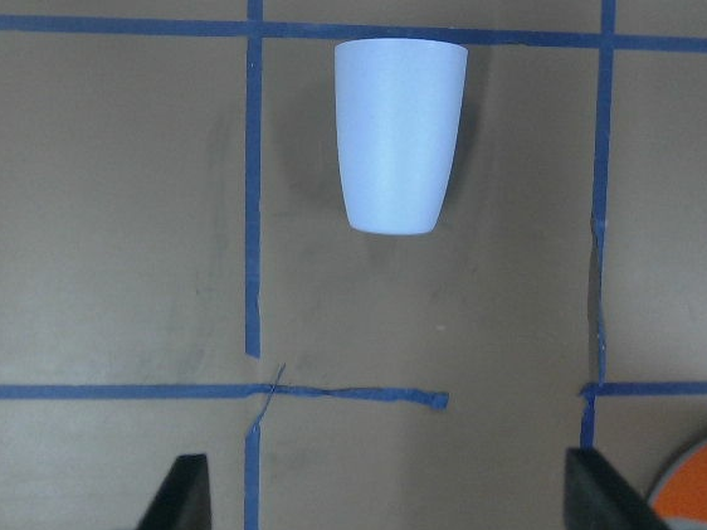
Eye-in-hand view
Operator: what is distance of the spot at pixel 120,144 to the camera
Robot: It's roughly 37.4cm from the lens.
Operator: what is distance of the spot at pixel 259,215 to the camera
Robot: It's roughly 38.7cm from the lens.
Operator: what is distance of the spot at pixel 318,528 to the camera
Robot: It's roughly 41.5cm from the lens.
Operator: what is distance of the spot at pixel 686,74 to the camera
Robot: It's roughly 40.1cm from the lens.
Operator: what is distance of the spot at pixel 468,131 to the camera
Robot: It's roughly 39.4cm from the lens.
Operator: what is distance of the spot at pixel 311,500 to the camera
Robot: It's roughly 41.2cm from the lens.
